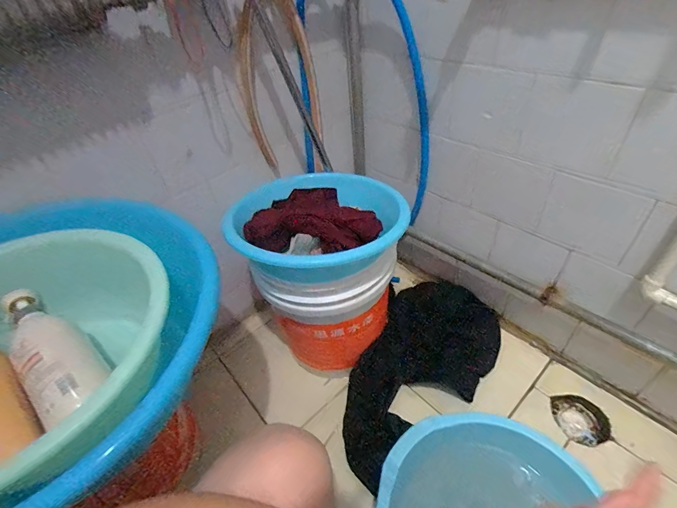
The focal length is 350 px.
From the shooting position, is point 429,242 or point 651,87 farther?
point 429,242

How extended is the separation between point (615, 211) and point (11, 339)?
94.4 cm

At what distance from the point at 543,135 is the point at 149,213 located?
68.2 centimetres

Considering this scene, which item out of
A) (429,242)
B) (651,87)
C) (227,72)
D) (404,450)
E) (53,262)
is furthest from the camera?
(429,242)

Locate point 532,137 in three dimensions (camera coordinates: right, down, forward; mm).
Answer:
(357, -214, 639)

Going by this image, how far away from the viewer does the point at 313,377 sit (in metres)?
0.862

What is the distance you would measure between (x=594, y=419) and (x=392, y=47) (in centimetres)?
91.5

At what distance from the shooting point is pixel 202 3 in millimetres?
536

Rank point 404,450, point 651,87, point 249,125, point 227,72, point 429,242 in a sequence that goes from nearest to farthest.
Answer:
point 651,87 → point 404,450 → point 227,72 → point 249,125 → point 429,242

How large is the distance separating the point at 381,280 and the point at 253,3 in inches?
21.77

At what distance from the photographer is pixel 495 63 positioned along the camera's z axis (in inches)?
23.94

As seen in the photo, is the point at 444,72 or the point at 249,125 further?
the point at 249,125

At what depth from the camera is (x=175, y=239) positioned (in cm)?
55.6

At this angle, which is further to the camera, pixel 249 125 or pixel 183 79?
pixel 249 125

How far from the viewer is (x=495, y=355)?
838 millimetres

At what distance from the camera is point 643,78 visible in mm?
467

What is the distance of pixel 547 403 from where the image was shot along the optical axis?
0.778 meters

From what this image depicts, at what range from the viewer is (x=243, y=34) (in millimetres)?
639

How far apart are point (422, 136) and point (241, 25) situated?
0.427 meters

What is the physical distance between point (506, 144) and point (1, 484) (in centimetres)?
83.2

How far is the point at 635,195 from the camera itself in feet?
1.805

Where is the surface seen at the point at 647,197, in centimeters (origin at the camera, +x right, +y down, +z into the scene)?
(47.9, -8.7, 53.9)

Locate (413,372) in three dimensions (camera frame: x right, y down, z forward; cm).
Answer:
(17.8, 28.1, 82.5)
